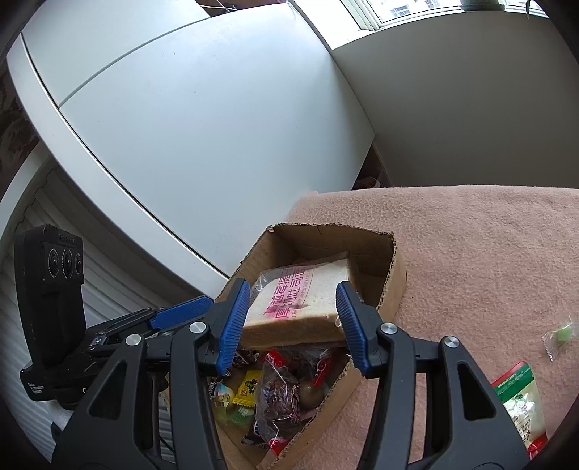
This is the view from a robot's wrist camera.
farther-by pixel (197, 75) vs pixel (278, 330) (m) ... 0.09
farther-by pixel (231, 92) vs pixel (213, 351) (m) ... 0.22
farther-by pixel (362, 149) vs pixel (371, 387) (m) ... 0.45
straight-line distance pixel (197, 75) to pixel (231, 92) (m) ... 0.06
estimated 3D distance, pixel (362, 149) to pixel (213, 351) (m) ... 0.62
pixel (347, 77) distance to camera (m) ... 0.53
pixel (278, 330) → pixel (347, 77) length (m) ... 0.66
